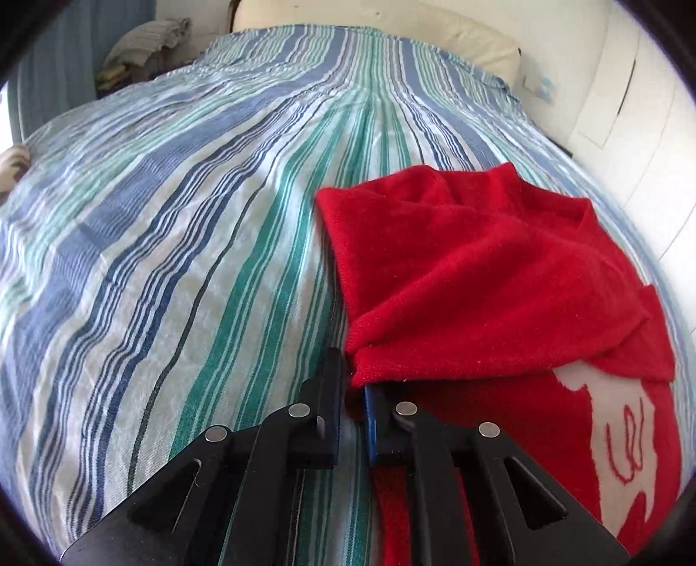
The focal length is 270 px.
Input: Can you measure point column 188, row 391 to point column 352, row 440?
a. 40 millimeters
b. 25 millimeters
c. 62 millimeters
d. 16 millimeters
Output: c
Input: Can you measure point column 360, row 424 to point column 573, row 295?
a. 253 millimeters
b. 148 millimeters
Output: b
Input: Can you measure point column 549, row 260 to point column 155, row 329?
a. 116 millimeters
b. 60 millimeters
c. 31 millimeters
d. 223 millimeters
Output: d
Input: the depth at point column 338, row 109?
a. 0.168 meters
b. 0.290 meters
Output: b
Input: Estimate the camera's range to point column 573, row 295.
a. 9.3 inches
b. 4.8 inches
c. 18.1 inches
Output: b
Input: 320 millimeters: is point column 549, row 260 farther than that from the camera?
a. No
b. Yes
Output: a
